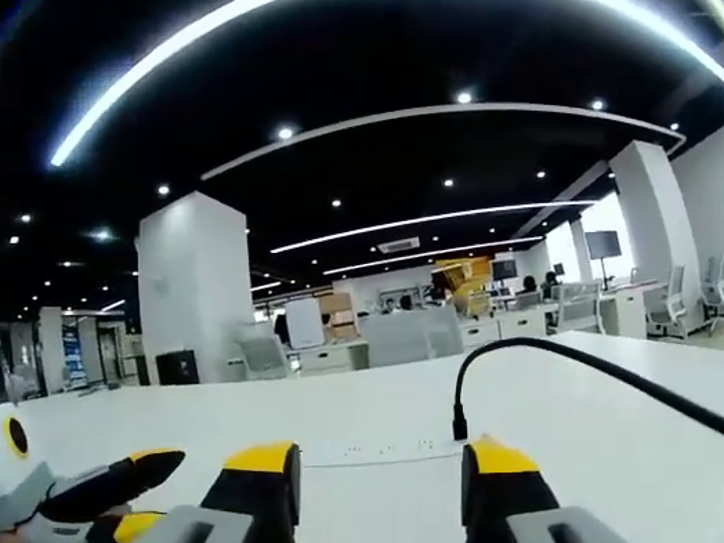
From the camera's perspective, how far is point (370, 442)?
324mm

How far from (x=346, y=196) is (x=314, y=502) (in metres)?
4.386

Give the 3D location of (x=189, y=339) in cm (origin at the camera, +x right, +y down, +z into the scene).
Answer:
(-167.7, 60.6, 241.9)

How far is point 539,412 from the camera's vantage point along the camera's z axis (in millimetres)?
290

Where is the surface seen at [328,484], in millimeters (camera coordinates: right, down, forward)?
(-37, 208, 231)

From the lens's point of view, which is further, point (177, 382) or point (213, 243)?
point (213, 243)

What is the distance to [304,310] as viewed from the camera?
2.363m

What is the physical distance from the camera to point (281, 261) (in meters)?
5.355

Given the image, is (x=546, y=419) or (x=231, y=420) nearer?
(x=546, y=419)

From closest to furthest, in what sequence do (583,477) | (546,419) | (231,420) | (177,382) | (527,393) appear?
(583,477) → (546,419) → (527,393) → (231,420) → (177,382)

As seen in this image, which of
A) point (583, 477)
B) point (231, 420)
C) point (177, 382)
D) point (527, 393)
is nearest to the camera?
point (583, 477)

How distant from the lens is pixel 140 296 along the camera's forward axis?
2.615 metres

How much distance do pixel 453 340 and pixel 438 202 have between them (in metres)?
3.951

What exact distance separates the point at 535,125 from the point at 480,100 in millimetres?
920

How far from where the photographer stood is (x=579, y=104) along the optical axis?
7.216 feet

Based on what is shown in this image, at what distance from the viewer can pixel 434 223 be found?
5.163m

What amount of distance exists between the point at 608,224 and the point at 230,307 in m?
6.606

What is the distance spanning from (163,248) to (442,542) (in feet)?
11.076

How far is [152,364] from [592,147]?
6.274 m

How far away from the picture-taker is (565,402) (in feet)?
0.945

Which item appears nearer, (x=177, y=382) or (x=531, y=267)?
(x=177, y=382)

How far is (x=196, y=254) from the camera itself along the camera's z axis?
8.457 feet

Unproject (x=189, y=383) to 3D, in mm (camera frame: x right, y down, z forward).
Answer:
(-1584, 962, 2174)
